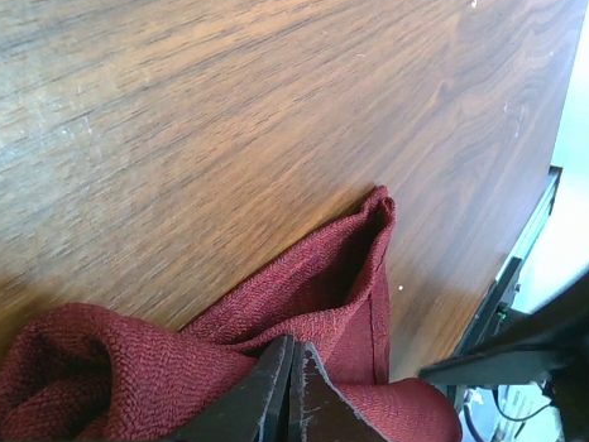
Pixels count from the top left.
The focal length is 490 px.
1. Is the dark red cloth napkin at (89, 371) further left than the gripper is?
yes
